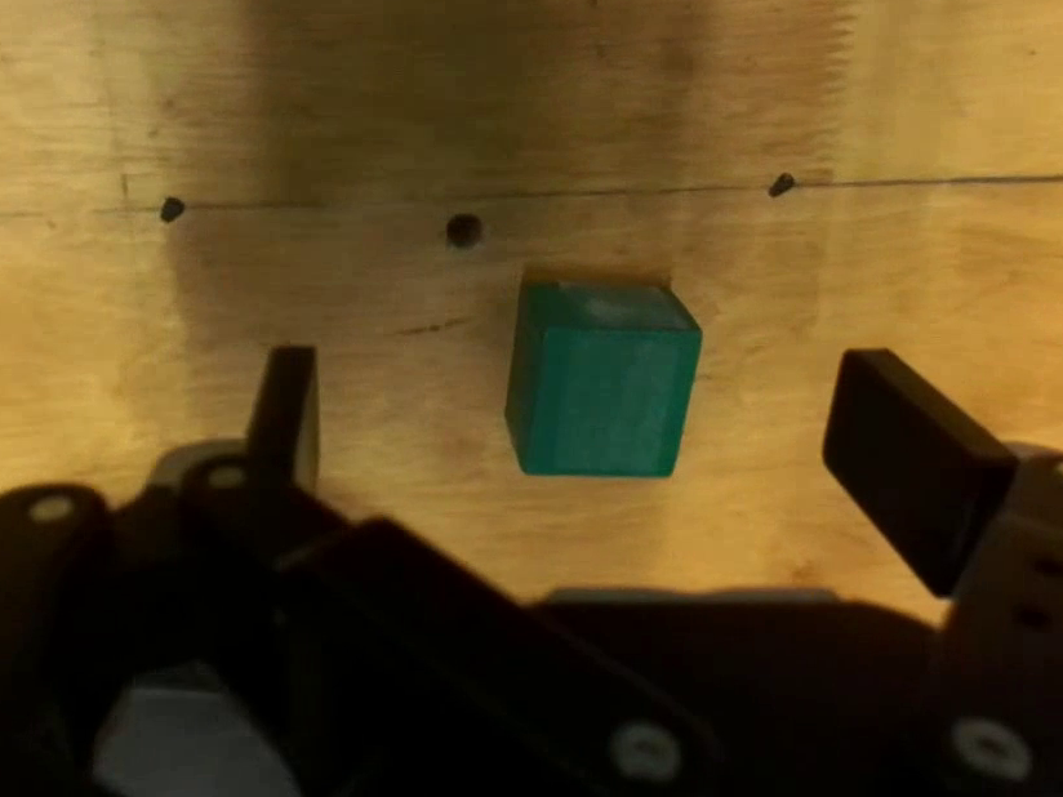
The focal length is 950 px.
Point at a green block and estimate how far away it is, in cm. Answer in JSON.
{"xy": [606, 344], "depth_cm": 20.9}
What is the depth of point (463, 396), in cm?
24.4
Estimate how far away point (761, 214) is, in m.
0.229
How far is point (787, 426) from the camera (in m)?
0.252
